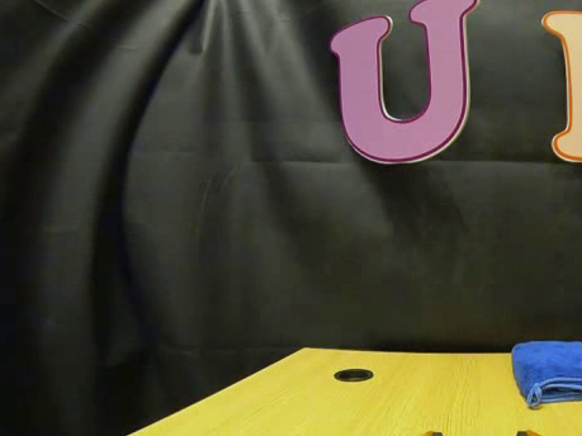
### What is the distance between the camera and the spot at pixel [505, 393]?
36.4cm.

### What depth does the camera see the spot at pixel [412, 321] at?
60.1cm.

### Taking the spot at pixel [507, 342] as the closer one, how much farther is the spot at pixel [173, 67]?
13.4cm.

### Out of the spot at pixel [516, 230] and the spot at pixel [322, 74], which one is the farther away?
The spot at pixel [322, 74].

